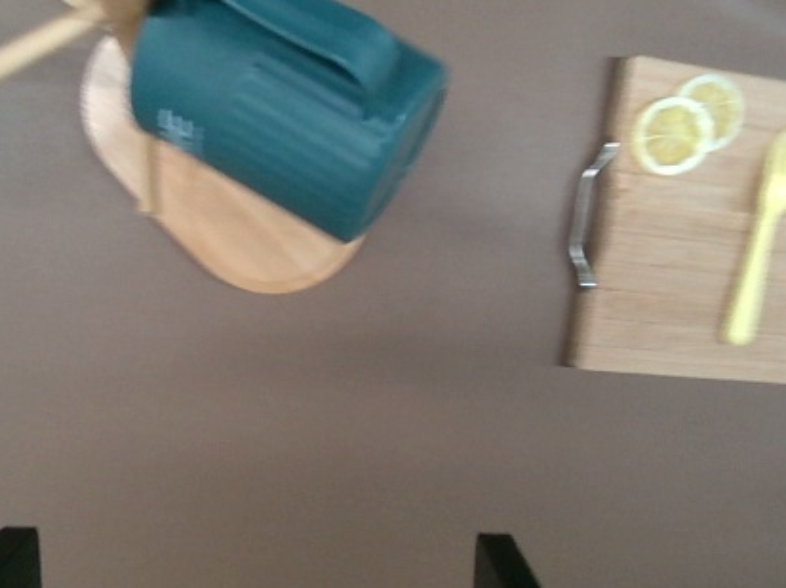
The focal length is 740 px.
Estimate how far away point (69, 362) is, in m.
0.517
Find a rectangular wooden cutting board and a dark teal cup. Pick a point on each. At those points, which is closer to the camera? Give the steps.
Rectangular wooden cutting board: at (670, 240), depth ≈ 56.5 cm
Dark teal cup: at (269, 78), depth ≈ 24.4 cm
Comparison: 24.4 < 56.5
Closer: dark teal cup
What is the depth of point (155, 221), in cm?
50.9
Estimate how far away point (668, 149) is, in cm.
54.7
